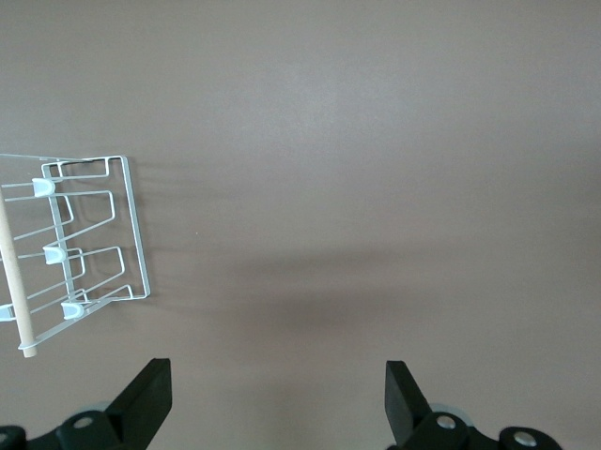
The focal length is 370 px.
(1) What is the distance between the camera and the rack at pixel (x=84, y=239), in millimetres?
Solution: It's 583 millimetres away.
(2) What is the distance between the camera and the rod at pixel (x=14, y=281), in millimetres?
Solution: It's 417 millimetres away.
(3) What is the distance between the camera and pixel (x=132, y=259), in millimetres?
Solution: It's 585 millimetres away.
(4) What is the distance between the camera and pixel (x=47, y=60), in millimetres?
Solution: It's 542 millimetres away.
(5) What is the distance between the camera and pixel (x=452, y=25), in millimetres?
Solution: It's 499 millimetres away.
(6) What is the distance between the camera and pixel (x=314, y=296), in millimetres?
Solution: It's 577 millimetres away.
